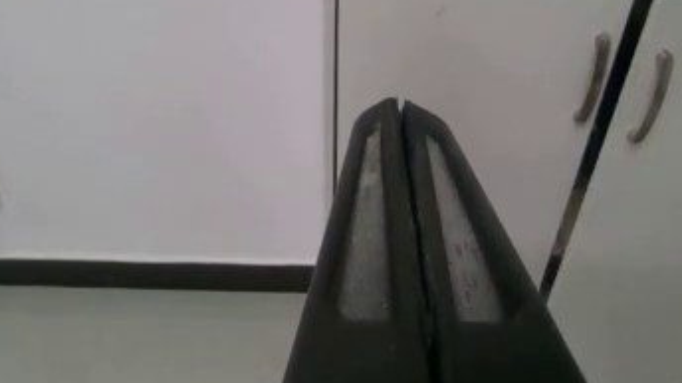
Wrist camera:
From the lens, pixel (169, 233) is about 1.16 m away.
Checking pixel (26, 86) against pixel (102, 199), the one with less depth is pixel (26, 86).
Pixel (108, 340) lies at roughly 1.19 m from the camera.
The distance separating pixel (26, 86) and pixel (108, 340) is roughly 0.49 m.
